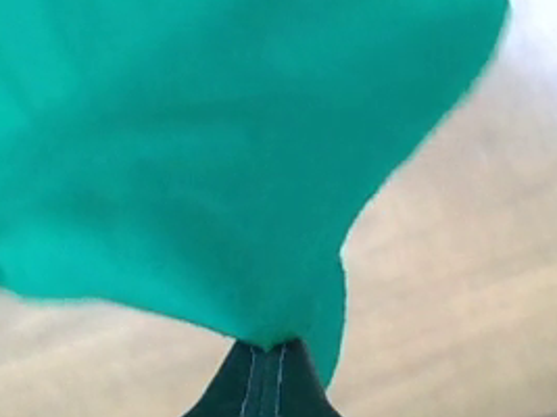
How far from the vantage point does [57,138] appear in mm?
283

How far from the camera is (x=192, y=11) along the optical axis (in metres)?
0.260

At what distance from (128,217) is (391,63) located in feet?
0.336

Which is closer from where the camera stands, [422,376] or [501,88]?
[501,88]

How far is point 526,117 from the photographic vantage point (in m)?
0.267

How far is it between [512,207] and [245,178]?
93mm

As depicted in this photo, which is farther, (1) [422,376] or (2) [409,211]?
(1) [422,376]

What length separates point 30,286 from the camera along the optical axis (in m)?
0.311

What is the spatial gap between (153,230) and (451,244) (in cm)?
10.5

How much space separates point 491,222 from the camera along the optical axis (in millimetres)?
285

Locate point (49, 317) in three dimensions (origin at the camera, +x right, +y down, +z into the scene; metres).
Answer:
(-0.089, 0.043, 0.321)

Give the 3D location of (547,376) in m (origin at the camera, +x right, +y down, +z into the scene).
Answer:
(0.105, 0.065, 0.313)

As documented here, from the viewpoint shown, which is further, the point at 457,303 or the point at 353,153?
the point at 457,303

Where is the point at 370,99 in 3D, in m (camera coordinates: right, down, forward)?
(0.030, -0.035, 0.266)

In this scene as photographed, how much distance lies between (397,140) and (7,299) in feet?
0.531

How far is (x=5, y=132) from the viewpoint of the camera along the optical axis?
0.937ft

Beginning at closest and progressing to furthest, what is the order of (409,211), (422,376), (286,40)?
(286,40), (409,211), (422,376)

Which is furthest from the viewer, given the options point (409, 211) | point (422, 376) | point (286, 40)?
point (422, 376)

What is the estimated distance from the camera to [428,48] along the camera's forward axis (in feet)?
0.839

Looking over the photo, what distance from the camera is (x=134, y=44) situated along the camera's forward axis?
268 millimetres

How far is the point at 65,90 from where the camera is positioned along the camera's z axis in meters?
0.277

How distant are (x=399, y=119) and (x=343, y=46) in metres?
0.031

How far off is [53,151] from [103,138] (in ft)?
0.063
